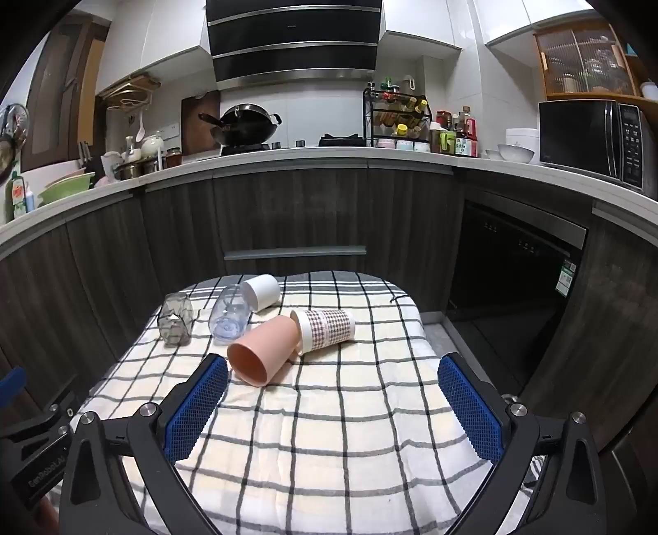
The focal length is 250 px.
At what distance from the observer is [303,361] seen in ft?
1.256

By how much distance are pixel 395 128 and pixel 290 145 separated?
0.604m

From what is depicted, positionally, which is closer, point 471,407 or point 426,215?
point 471,407

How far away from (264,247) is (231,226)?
0.160 m

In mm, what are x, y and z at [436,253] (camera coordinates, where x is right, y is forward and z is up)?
(441, 1027, 125)

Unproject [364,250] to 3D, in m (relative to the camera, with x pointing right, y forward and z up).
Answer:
(0.123, 1.011, 0.131)

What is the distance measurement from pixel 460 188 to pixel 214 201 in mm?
984

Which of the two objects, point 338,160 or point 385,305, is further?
point 338,160

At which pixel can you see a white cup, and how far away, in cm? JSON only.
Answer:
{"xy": [260, 291], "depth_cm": 48.0}

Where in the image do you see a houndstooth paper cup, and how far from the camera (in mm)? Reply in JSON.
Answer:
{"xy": [324, 329], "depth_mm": 377}

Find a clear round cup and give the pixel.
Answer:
(230, 315)

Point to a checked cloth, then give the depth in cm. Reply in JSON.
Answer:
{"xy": [329, 431], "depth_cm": 26.6}

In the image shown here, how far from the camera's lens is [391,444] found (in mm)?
245

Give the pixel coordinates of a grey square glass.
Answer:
[176,319]

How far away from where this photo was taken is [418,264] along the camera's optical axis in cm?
104.8

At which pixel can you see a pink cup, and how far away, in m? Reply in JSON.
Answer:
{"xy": [263, 353], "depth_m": 0.309}

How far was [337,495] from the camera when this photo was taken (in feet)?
0.620

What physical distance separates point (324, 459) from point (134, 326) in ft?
3.270

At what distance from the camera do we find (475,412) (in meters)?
0.071

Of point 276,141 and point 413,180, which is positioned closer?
point 413,180

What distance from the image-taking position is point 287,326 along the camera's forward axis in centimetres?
37.5

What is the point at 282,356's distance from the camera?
0.341 m

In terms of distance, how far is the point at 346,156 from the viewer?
32.15 inches
